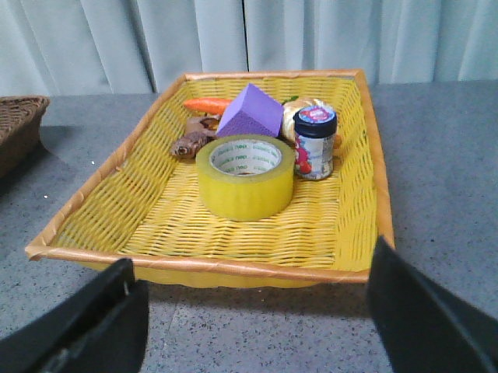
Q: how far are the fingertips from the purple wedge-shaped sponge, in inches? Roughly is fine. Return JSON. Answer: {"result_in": 15}
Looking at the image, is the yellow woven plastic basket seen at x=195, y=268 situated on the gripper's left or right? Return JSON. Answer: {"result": "left"}
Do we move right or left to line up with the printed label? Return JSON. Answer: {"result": "right"}
